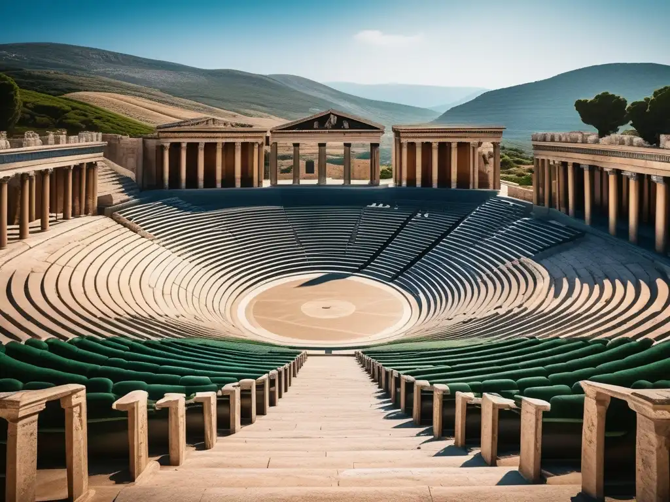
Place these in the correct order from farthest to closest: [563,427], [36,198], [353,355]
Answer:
[36,198] → [353,355] → [563,427]

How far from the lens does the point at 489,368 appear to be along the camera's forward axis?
52.1 ft

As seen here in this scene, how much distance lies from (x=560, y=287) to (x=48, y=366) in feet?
75.6

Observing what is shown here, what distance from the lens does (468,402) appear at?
1066 centimetres

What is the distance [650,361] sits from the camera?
1275cm

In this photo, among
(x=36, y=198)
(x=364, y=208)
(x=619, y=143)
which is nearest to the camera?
(x=619, y=143)

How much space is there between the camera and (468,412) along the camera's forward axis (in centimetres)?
1063

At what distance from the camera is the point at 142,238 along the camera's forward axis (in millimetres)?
39500

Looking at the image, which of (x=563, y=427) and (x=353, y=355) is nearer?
(x=563, y=427)

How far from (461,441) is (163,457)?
4.80 meters

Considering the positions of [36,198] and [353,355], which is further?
[36,198]

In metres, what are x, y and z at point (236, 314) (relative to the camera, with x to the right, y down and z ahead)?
(-5.33, 3.46, 34.28)

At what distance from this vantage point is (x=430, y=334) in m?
29.1

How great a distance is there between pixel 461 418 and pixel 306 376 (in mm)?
12166

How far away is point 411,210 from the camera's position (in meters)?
49.6

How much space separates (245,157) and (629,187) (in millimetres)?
31889

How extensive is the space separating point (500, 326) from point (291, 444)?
17.4 metres

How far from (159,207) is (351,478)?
4107cm

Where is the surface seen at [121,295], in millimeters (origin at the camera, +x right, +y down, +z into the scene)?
(-9810, 2058, 29062)

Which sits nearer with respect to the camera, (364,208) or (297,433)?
(297,433)

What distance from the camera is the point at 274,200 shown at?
51406 mm

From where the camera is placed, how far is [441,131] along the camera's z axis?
54312 mm

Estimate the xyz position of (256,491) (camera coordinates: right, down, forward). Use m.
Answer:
(-0.87, 2.64, 6.96)
